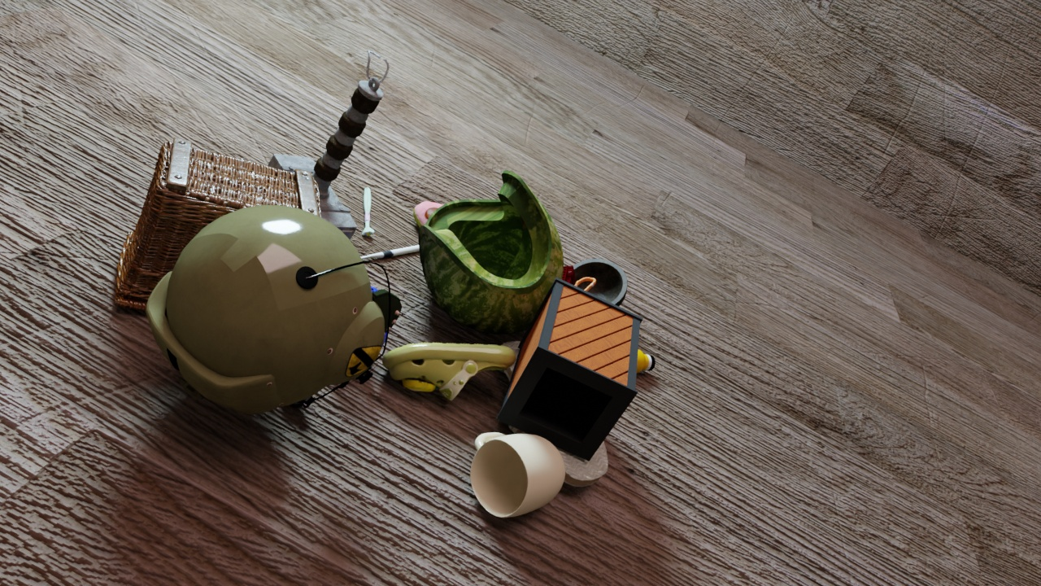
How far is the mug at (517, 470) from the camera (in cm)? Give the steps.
Opposite edges: (469, 475), (565, 475)
Actual span ≈ 12.3 cm
Span in the image = 565 - 469 = 96 px
Focal length ≈ 750 px
Depth = focal length · actual span / span in the image = 750 · 12.3 / 96 = 96.1 cm
